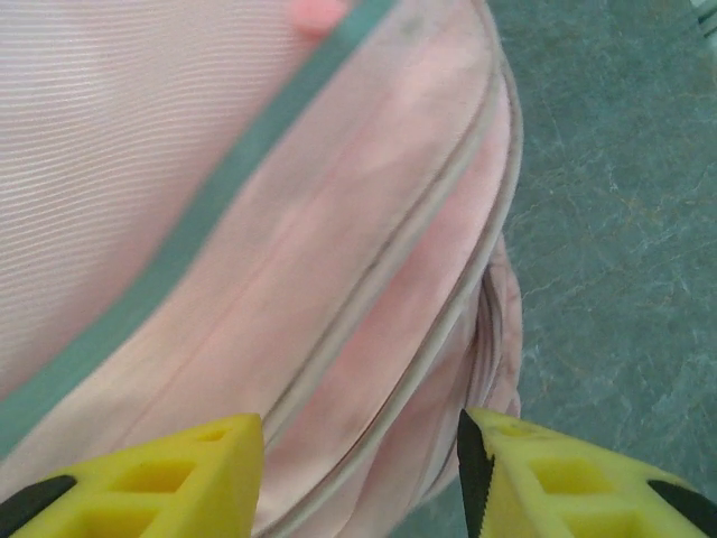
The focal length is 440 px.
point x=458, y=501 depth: 23.1 cm
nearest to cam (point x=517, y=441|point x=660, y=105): point x=517, y=441
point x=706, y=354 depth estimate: 35.2 cm
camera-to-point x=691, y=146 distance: 42.3 cm
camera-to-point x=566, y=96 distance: 36.7 cm
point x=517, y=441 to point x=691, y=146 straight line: 48.5 cm
